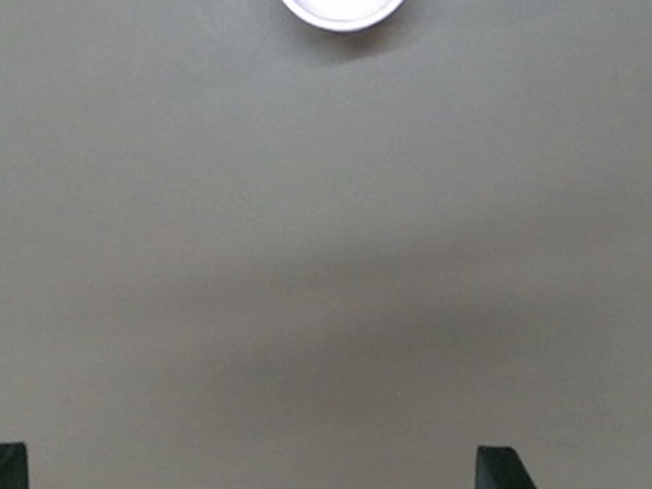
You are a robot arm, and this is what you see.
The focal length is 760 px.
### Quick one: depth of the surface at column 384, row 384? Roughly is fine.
23 inches.

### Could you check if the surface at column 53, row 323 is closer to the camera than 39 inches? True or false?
True.

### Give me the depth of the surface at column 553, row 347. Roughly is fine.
23 inches.

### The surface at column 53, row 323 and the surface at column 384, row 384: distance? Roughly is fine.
10 inches.

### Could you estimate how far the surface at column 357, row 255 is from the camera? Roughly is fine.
22 inches.

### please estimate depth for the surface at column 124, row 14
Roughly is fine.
21 inches.

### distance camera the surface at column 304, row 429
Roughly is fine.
24 inches.

